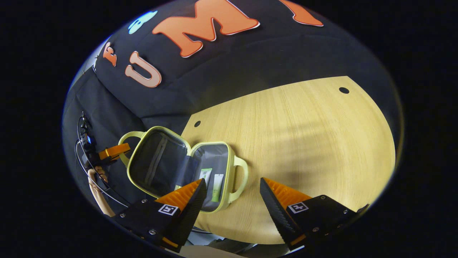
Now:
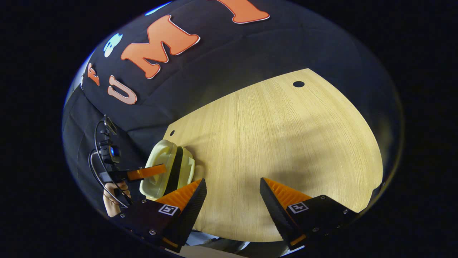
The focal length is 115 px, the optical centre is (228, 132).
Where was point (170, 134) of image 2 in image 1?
[195, 125]
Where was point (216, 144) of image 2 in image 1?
[265, 142]
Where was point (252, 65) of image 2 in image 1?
[303, 63]
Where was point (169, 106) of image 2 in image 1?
[199, 93]
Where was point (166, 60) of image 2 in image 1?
[212, 38]
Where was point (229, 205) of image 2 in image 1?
hidden
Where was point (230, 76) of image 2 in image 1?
[280, 70]
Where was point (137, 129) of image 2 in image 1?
[154, 116]
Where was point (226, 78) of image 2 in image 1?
[275, 71]
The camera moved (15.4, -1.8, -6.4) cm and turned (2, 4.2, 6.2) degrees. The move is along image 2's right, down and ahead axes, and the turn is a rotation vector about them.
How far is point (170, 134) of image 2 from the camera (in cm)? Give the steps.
Same point in image 1: (195, 125)
Lens distortion: too large to triangulate
Depth ≈ 76.1 cm
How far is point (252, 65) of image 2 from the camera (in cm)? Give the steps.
Same point in image 1: (303, 63)
Lens distortion: too large to triangulate
Depth ≈ 43.4 cm
